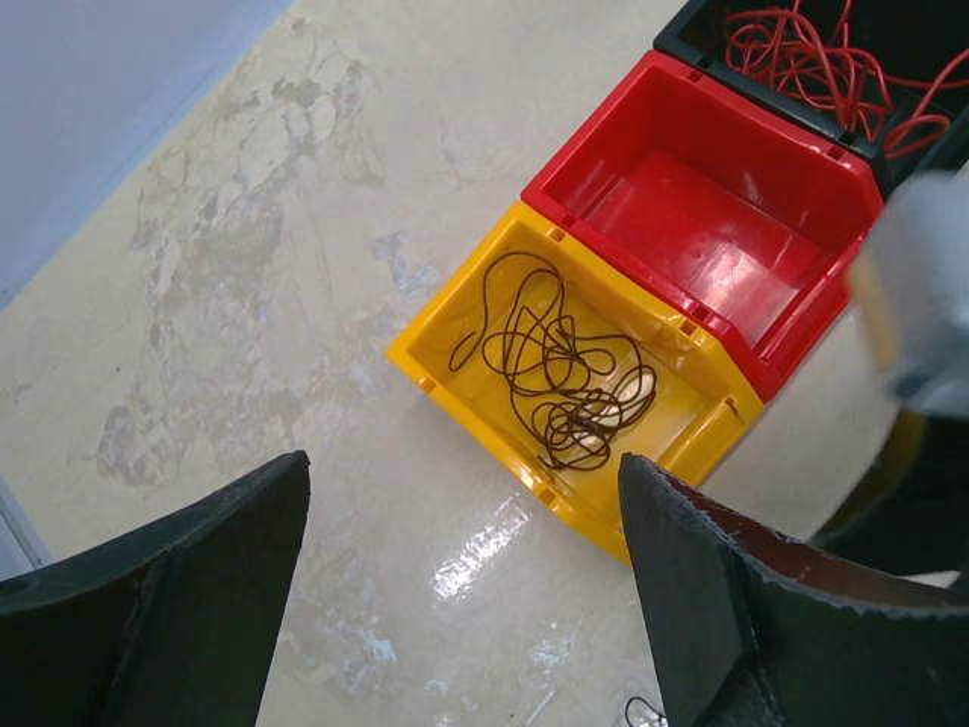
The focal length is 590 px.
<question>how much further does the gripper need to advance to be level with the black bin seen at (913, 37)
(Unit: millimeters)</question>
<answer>around 299 mm</answer>
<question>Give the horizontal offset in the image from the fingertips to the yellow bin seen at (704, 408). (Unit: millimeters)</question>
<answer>right by 130 mm</answer>
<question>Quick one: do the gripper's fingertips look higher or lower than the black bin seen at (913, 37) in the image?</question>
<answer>lower</answer>
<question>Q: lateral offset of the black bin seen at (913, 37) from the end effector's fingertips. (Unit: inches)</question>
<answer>right by 10.3 in</answer>
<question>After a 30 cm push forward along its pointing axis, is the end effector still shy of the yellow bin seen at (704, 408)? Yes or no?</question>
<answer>no</answer>
